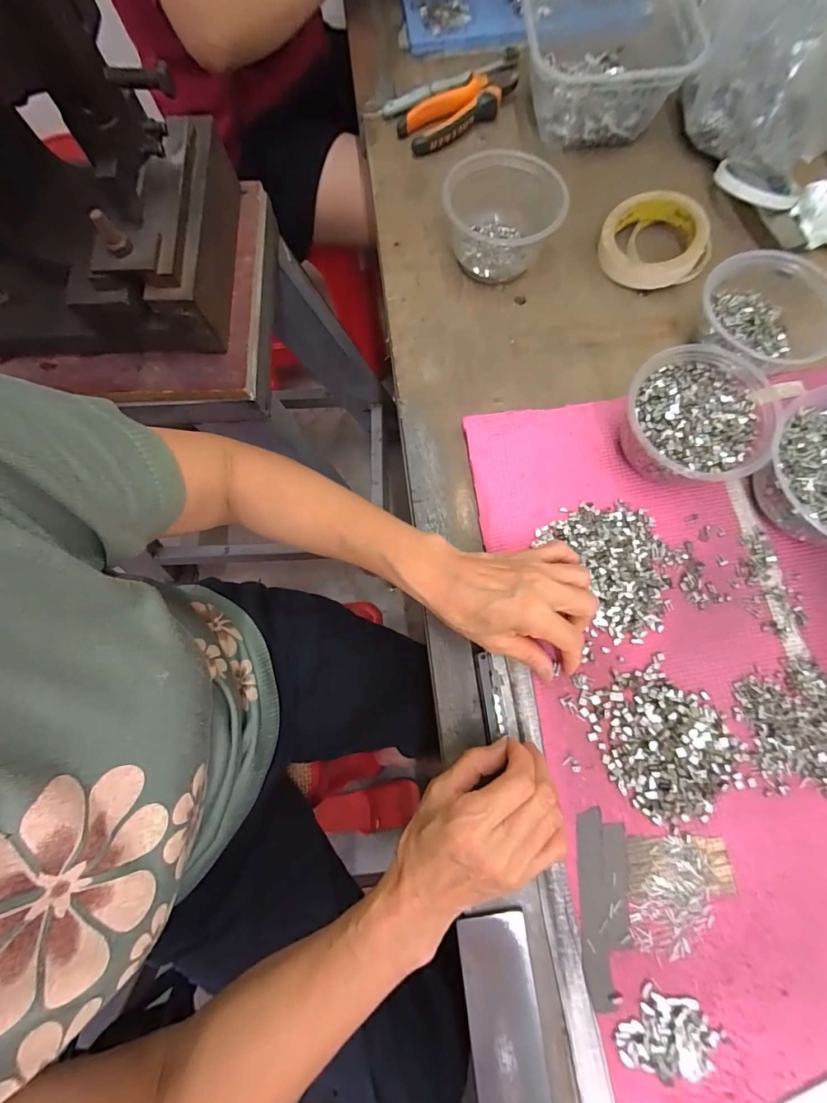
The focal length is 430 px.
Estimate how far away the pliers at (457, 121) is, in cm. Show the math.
Edges: (402, 138), (515, 75)
Actual size parallel to the image plane ≈ 14.9 cm
Apparent size = √((515 - 402)² + (138 - 75)²) = 129 px
Distance = focal length · actual size / apparent size = 430 · 14.9 / 129 = 49.7 cm
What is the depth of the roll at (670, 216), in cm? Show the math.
Edges: (598, 241), (711, 241)
Actual size parallel to the image plane ≈ 11.6 cm
Apparent size = 711 - 598 = 113 px
Distance = focal length · actual size / apparent size = 430 · 11.6 / 113 = 44.1 cm
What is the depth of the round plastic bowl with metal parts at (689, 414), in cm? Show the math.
Edges: (621, 413), (777, 413)
Actual size parallel to the image plane ≈ 13.2 cm
Apparent size = 777 - 621 = 156 px
Distance = focal length · actual size / apparent size = 430 · 13.2 / 156 = 36.4 cm
